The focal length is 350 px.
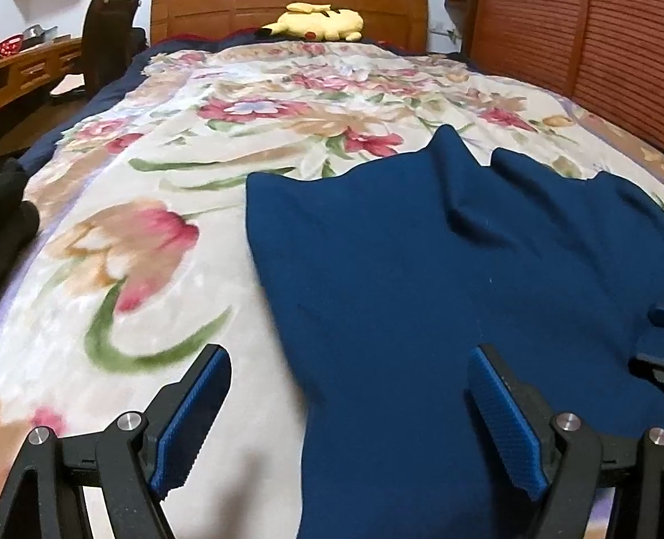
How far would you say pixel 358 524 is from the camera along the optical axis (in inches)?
3.53

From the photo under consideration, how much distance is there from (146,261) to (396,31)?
5.878ft

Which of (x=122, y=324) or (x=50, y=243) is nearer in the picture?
(x=122, y=324)

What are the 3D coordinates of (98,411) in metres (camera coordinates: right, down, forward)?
(-0.120, 0.073, 0.142)

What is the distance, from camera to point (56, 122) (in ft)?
2.555

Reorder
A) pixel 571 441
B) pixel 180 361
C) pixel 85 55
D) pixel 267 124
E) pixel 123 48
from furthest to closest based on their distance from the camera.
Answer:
pixel 123 48 > pixel 85 55 > pixel 267 124 > pixel 180 361 > pixel 571 441

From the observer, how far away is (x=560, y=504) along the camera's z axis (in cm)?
4.4

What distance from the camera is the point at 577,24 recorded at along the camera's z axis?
737 mm

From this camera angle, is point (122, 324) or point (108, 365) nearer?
point (108, 365)

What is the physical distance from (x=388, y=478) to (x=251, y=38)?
5.030 ft

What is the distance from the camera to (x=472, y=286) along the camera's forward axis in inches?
7.43

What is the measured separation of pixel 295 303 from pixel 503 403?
0.375ft

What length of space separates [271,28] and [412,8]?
79.7 centimetres

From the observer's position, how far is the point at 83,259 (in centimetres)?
23.3

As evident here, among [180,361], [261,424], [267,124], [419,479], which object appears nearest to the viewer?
[419,479]

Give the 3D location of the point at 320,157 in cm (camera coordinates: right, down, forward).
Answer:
(-1.4, -13.0, 39.6)

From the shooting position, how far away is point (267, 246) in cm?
21.3

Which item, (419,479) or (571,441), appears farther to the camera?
(419,479)

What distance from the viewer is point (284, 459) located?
0.450 feet

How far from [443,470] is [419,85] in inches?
36.32

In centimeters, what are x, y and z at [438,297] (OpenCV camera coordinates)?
(5.6, 1.5, 18.2)

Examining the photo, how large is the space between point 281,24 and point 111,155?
47.48 inches

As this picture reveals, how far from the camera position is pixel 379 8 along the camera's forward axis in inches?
55.45
